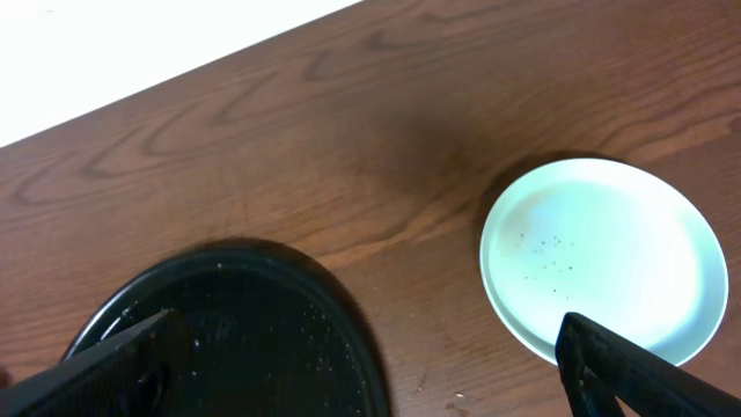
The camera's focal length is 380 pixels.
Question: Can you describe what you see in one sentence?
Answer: A pale plate with a few dark specks and a round black dish-like object rest on a brown wood-grain surface, with dark gripper fingers at the bottom edge.

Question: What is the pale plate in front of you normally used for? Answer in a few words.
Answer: Serving food

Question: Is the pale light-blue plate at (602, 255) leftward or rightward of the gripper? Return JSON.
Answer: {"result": "right"}

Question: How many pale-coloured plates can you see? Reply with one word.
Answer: One

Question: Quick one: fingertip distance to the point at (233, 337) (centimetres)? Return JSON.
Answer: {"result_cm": 33.1}

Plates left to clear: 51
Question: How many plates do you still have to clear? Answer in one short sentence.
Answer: There are 51 plates left to clear.

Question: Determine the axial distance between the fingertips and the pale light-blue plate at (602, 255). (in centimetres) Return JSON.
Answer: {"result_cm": 21.9}

